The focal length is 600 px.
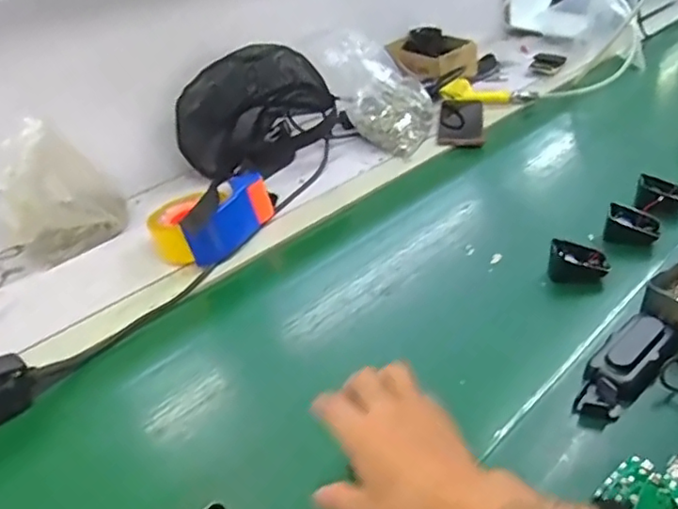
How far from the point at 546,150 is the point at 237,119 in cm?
51.2

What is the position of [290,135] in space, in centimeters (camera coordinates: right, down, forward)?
(-8.0, -20.5, 104.4)

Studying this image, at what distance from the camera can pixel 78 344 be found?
2.292ft

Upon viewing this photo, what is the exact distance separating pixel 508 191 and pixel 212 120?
49.2 cm

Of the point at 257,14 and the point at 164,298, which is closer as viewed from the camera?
the point at 164,298

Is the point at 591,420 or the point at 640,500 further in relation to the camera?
the point at 591,420

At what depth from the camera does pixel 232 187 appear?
2.678 ft

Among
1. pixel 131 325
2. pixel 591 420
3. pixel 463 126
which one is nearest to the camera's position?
pixel 591 420

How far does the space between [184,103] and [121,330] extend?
1.209 feet

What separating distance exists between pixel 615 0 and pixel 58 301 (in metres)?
1.124

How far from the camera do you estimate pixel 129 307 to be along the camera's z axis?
0.732m

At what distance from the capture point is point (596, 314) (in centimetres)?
73.8

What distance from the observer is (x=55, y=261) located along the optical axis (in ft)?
2.749

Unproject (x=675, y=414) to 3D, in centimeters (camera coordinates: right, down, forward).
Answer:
(31.2, 14.8, 51.9)

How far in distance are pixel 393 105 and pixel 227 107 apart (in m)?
0.269

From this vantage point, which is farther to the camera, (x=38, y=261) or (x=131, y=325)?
(x=38, y=261)

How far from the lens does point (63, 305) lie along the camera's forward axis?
75.7cm

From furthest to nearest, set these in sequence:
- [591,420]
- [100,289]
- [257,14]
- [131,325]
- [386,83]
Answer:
1. [257,14]
2. [386,83]
3. [100,289]
4. [131,325]
5. [591,420]

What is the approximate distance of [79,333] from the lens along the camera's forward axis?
71.1cm

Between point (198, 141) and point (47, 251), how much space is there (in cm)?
26.0

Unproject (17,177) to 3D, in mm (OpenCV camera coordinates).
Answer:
(-378, -91, 759)

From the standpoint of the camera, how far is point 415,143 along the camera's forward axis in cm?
99.8

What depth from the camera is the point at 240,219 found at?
0.797 metres
